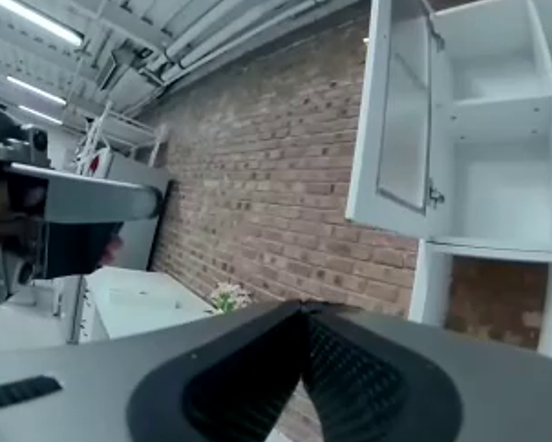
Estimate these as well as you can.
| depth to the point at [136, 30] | 2.16 metres |
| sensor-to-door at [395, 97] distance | 0.41 metres |
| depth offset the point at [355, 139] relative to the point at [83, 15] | -1.07 metres |
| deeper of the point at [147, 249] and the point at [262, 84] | the point at [147, 249] |
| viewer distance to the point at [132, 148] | 3.19 metres |
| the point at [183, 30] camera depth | 2.25 metres |
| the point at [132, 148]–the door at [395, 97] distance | 3.49 metres |
